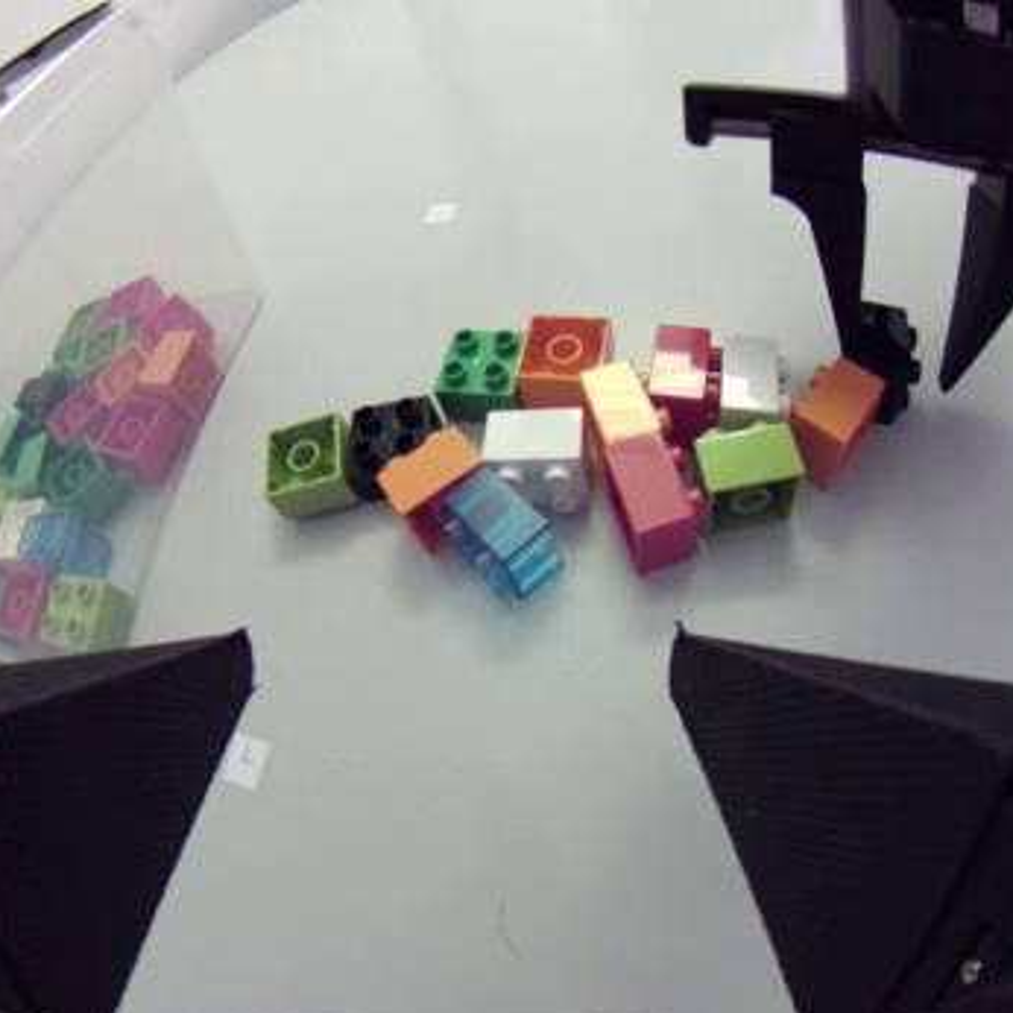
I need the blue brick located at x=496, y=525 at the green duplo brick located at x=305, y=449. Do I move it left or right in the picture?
Left.
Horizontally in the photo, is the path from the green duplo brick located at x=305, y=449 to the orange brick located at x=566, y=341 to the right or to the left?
Right.
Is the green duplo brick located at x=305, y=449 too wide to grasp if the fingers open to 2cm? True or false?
True.
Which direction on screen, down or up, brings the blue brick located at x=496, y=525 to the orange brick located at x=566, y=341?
Up.
